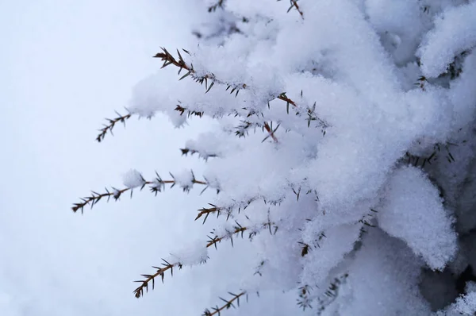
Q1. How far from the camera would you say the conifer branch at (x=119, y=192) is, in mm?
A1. approximately 410 millimetres

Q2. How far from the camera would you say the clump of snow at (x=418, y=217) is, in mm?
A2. approximately 382 millimetres

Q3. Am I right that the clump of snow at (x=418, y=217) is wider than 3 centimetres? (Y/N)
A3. Y

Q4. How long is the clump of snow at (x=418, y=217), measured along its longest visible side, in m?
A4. approximately 0.084 metres

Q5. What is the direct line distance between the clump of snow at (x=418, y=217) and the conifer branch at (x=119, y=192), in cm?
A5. approximately 24.7 centimetres

